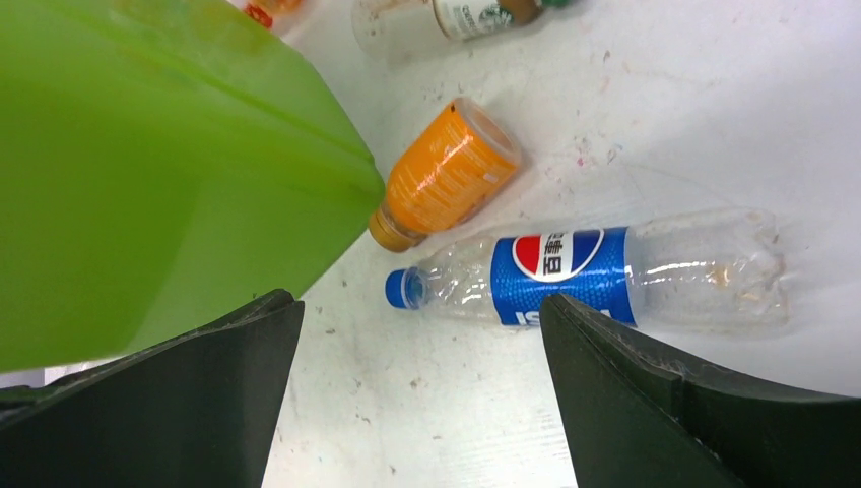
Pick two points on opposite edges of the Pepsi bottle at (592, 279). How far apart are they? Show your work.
Physical size ≈ 23.1 cm
Opposite edges: (386, 297), (784, 264)
Apparent size = sqrt((784 - 386)^2 + (297 - 264)^2) = 399 px
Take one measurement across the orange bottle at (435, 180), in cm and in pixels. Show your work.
Physical size ≈ 6.1 cm
Opposite edges: (406, 152), (470, 215)
Apparent size = sqrt((470 - 406)^2 + (215 - 152)^2) = 90 px
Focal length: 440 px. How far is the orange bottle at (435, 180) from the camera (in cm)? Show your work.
Distance = focal length * physical size / apparent size = 440 * 6.1 / 90 = 29.8 cm
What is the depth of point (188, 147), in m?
0.22
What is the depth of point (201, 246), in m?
0.28
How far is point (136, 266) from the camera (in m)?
0.26
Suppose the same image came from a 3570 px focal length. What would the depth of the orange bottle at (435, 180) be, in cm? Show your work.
Distance = focal length * physical size / apparent size = 3570 * 6.1 / 90 = 242.0 cm
